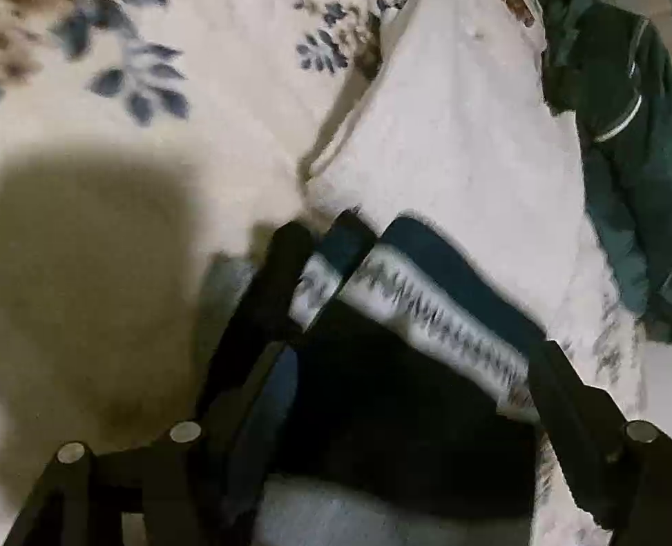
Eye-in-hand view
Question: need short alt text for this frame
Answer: Black gripper jaws around dark folded fabric with a white patterned stripe, on a cream floral cover.

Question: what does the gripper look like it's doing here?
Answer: It seems to be picking up or arranging clothing on a bed-like surface.

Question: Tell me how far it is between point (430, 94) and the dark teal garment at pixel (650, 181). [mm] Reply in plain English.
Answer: ~517 mm

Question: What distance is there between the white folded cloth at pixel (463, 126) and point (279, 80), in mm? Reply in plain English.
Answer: About 138 mm.

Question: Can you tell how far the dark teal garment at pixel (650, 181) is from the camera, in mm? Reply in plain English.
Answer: It's about 533 mm away.

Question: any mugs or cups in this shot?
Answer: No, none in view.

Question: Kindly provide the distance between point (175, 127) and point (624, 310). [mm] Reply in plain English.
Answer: I get 838 mm.

